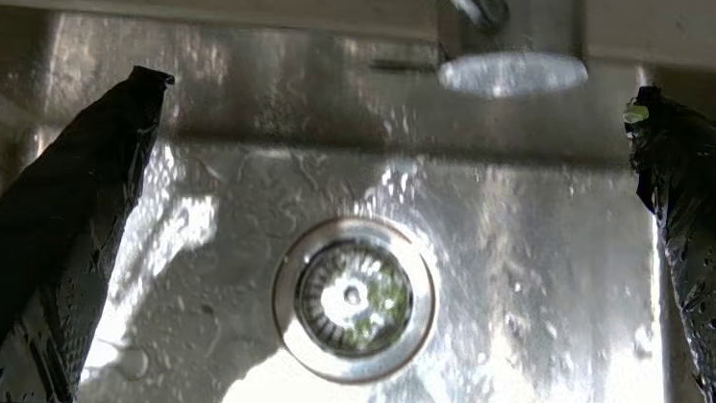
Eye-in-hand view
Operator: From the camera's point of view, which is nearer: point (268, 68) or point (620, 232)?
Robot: point (268, 68)
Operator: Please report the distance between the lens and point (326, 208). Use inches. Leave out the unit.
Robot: 18.6
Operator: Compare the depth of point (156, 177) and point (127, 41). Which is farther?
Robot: point (156, 177)
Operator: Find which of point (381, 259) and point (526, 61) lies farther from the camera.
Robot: point (381, 259)
